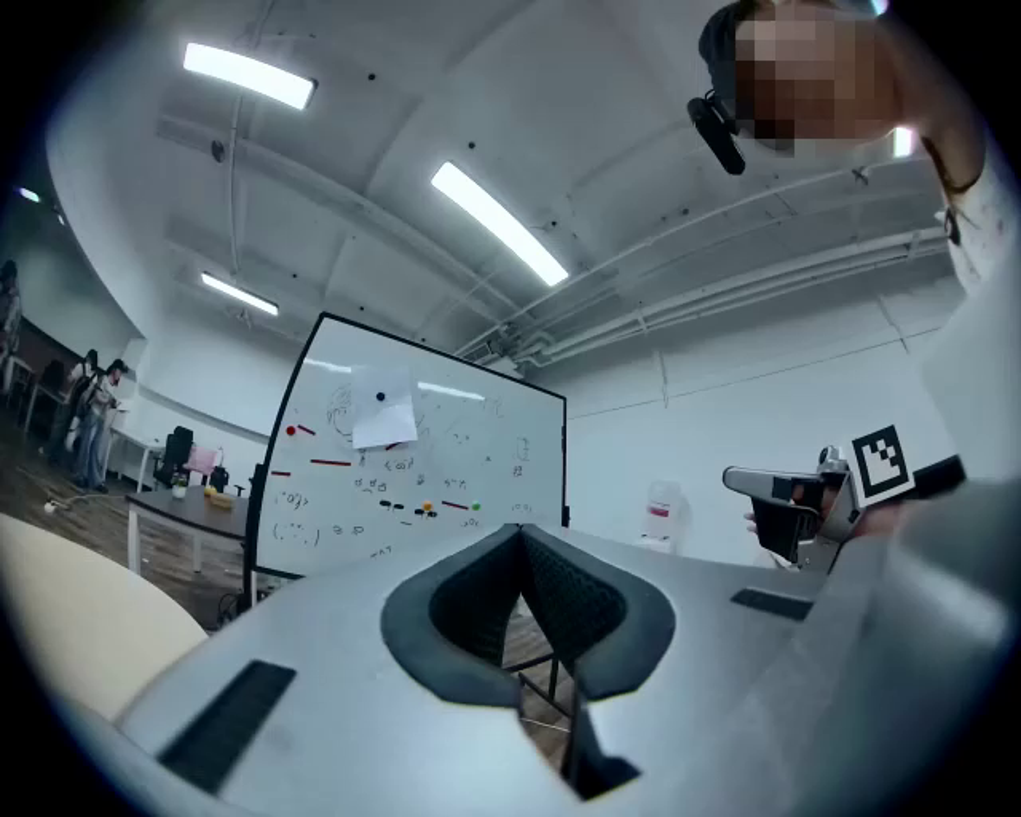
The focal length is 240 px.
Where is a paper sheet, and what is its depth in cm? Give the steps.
Pixel: (385, 422)
Opposite edges: (354, 407), (412, 407)
Apparent size = 412 - 354 = 58 px
Physical size: about 20.2 cm
Depth = focal length * physical size / apparent size = 240 * 20.2 / 58 = 83.6 cm
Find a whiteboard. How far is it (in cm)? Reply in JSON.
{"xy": [490, 447], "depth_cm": 97.9}
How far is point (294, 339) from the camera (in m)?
2.958
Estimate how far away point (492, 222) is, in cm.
141.0
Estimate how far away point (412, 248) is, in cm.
222.7
